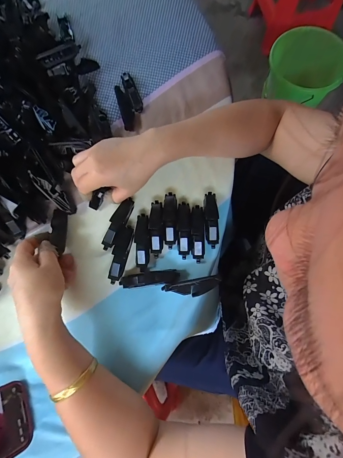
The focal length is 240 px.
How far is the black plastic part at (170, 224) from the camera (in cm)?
34.8
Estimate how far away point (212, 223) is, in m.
0.34
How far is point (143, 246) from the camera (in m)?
0.34
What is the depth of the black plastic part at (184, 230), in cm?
34.5
